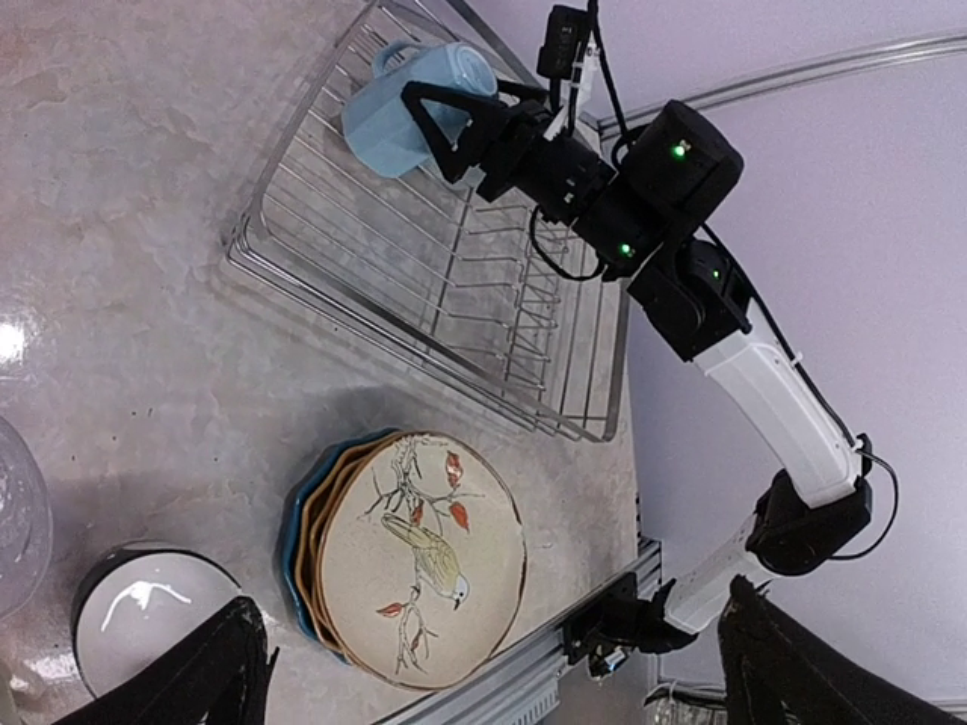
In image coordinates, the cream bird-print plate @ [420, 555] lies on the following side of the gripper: left.
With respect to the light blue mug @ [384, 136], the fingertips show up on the right side of the frame.
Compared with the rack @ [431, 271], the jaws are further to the right in the image.
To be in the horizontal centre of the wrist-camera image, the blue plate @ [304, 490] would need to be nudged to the right.
